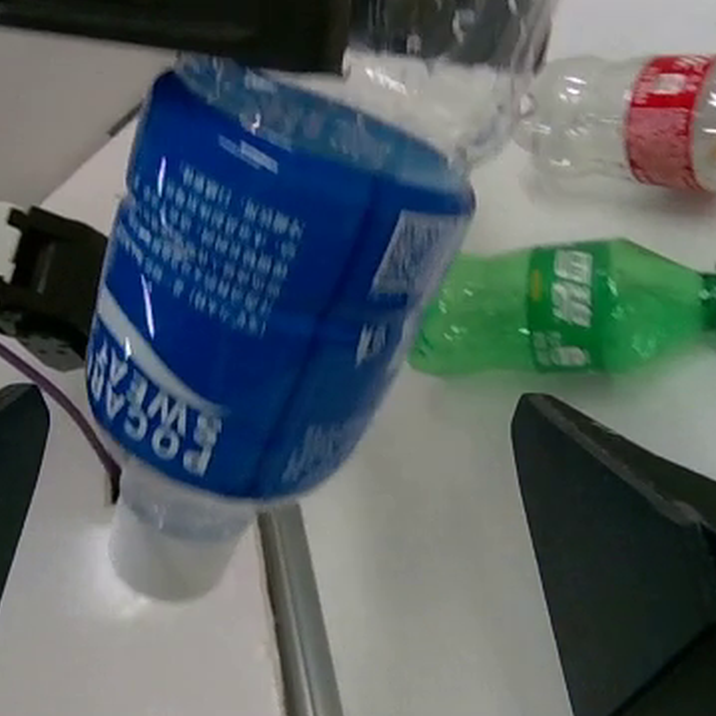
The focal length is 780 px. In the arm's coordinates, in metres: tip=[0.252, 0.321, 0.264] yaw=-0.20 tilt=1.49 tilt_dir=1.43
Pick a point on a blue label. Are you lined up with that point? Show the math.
Blue label: at (272, 304)
Spot straight below the gripper: (296, 422)
Error right in the picture ≈ 0.010 m (measured in the arm's xy plane; from this camera angle, the point appears left of the landing spot)
Error up in the picture ≈ 0.013 m
Picture right, in the arm's axes = (cos(yaw), sin(yaw)) = (cos(-0.20), sin(-0.20)) = (0.980, -0.199)
Picture up, in the arm's axes = (-sin(yaw), cos(yaw)) = (0.199, 0.980)
Move = error right * picture right + error up * picture up = 0.010 * (0.980, -0.199) + 0.013 * (0.199, 0.980) = (0.012, 0.011) m
New position = tip + move = (0.252, 0.321) + (0.012, 0.011) = (0.264, 0.332) m
Distance to move = sqrt(0.012^2 + 0.011^2) = 0.016 m
Lined up (within 0.02 m)? 0.016 < 0.02, so yes
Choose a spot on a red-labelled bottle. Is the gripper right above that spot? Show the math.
Red-labelled bottle: at (691, 112)
Spot straight below the gripper: (296, 422)
Error right in the picture ≈ 0.079 m
Error up in the picture ≈ 0.195 m
Picture right, in the arm's axes = (cos(yaw), sin(yaw)) = (cos(-0.20), sin(-0.20)) = (0.980, -0.199)
Picture up, in the arm's axes = (-sin(yaw), cos(yaw)) = (0.199, 0.980)
Move = error right * picture right + error up * picture up = 0.079 * (0.980, -0.199) + 0.195 * (0.199, 0.980) = (0.116, 0.175) m
New position = tip + move = (0.252, 0.321) + (0.116, 0.175) = (0.368, 0.496) m
Distance to move = sqrt(0.116^2 + 0.175^2) = 0.210 m
Lined up (within 0.02 m)? 0.210 >= 0.02, so no
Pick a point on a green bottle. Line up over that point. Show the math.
Green bottle: at (583, 304)
Spot straight below the gripper: (296, 422)
Error right in the picture ≈ 0.013 m
Error up in the picture ≈ 0.125 m
Picture right, in the arm's axes = (cos(yaw), sin(yaw)) = (cos(-0.20), sin(-0.20)) = (0.980, -0.199)
Picture up, in the arm's axes = (-sin(yaw), cos(yaw)) = (0.199, 0.980)
Move = error right * picture right + error up * picture up = 0.013 * (0.980, -0.199) + 0.125 * (0.199, 0.980) = (0.038, 0.120) m
New position = tip + move = (0.252, 0.321) + (0.038, 0.120) = (0.290, 0.441) m
Distance to move = sqrt(0.038^2 + 0.120^2) = 0.126 m
Lined up already (within 0.02 m)? 0.126 >= 0.02, so no
